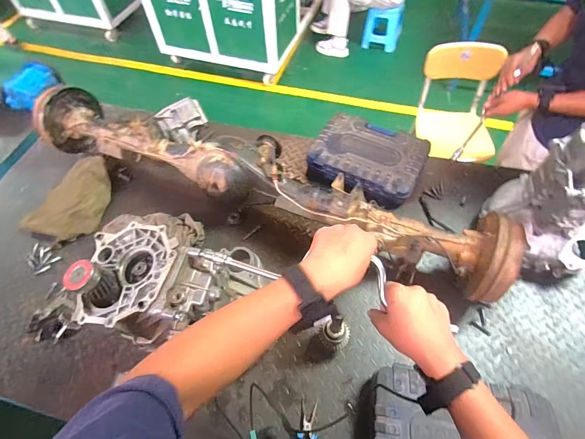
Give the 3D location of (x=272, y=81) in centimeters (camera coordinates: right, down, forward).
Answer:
(-13.5, -91.6, 217.5)

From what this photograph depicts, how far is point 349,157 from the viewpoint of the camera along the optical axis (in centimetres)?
107.3

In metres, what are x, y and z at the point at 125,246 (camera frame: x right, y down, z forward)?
(-0.307, 0.049, 0.599)

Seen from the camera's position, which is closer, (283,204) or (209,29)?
(283,204)

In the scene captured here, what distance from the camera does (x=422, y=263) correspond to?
96.9 centimetres

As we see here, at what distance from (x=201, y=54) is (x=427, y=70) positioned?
4.761 feet

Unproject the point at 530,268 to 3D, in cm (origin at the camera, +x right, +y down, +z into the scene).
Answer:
(64.9, 13.4, 89.4)

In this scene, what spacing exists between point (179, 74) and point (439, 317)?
89.37 inches

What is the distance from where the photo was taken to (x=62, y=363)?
31.87 inches

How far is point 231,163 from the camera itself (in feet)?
2.965

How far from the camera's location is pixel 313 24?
2.247m

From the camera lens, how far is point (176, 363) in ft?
1.101

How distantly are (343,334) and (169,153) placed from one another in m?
0.734

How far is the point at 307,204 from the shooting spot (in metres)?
0.900

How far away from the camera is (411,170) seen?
3.354ft

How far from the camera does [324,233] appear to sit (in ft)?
1.468

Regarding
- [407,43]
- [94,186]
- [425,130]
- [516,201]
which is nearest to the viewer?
[516,201]

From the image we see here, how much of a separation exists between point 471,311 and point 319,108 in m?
1.787

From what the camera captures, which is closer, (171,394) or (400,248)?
(171,394)

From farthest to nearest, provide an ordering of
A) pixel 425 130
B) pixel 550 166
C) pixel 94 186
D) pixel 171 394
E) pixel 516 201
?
pixel 425 130
pixel 94 186
pixel 516 201
pixel 550 166
pixel 171 394

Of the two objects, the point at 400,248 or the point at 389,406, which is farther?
the point at 400,248

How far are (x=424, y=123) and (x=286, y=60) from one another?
3.390 ft

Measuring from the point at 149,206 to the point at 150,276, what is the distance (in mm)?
592
